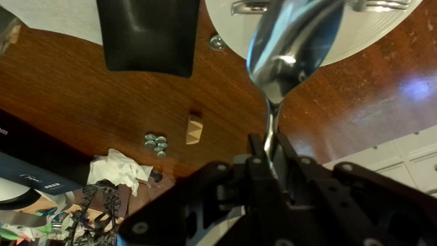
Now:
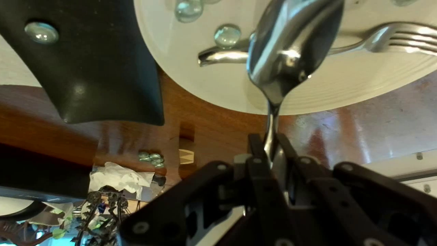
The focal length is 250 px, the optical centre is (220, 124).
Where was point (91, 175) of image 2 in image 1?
[92, 164]
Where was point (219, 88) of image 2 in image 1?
[241, 42]
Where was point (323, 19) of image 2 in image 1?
moved
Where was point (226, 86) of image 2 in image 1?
[246, 40]
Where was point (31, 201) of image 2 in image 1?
[27, 189]
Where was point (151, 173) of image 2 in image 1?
[150, 167]
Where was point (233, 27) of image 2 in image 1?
out of view
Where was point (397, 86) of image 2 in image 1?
[373, 41]
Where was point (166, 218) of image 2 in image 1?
on the gripper
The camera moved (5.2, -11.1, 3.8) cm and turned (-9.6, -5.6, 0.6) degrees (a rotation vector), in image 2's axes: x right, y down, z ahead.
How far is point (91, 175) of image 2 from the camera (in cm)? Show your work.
Same point in image 1: (92, 164)
Lens distortion: small
Without the rotation = (92, 164) rotated by (9.6, 5.6, -0.6) degrees = (123, 122)
Shift in y = 122 - 175 = -53 px
Pixels from centre = 122 - 124 = -2 px
Depth = (focal length × move down - pixels from centre × move ahead) / shift = (250 × (-11.1) - (-2) × 3.8) / (-53) = (-2775 - (-7.6)) / (-53) = -2767.4 / (-53) = 52.2 cm
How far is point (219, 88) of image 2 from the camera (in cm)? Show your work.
Same point in image 1: (241, 42)
Lens distortion: small
Without the rotation = (241, 42) rotated by (9.6, 5.6, -0.6) degrees = (267, -10)
Shift in y = -10 - 88 = -98 px
Pixels from centre = -10 - 124 = -134 px
Depth = (focal length × move down - pixels from centre × move ahead) / shift = (250 × (-11.1) - (-134) × 3.8) / (-98) = (-2775 - (-509.2)) / (-98) = -2265.8 / (-98) = 23.1 cm
